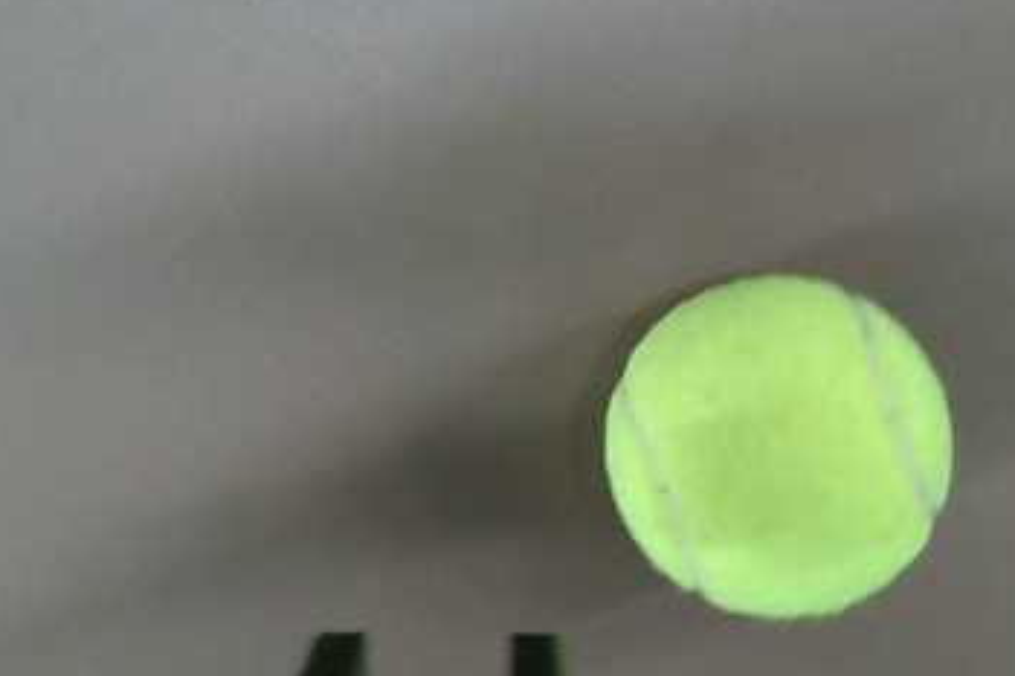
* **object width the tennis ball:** 0.064 meters
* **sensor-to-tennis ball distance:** 0.200 meters
